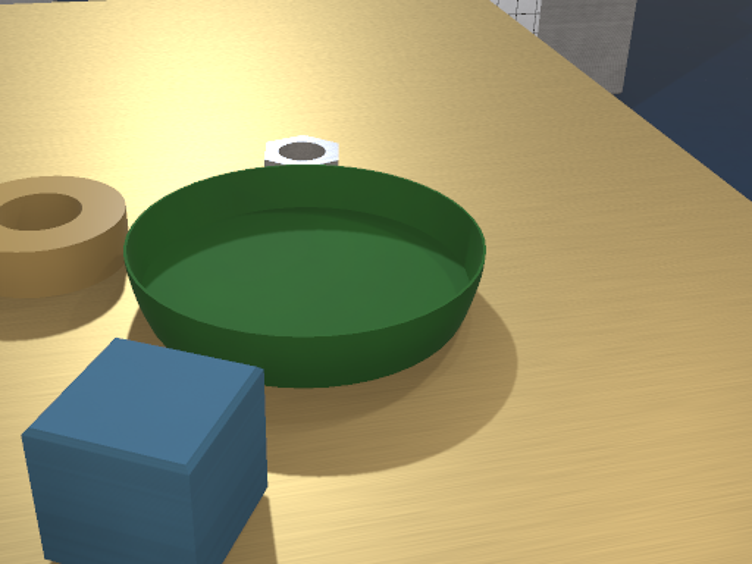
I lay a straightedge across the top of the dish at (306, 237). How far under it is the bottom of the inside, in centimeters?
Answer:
1.8
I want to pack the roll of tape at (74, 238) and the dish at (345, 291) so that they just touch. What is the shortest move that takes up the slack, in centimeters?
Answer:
1.0
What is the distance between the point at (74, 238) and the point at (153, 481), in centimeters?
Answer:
16.0
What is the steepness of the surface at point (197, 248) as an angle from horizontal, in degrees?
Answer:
0
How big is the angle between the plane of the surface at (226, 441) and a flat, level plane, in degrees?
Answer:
90
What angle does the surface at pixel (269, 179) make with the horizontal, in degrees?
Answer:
82
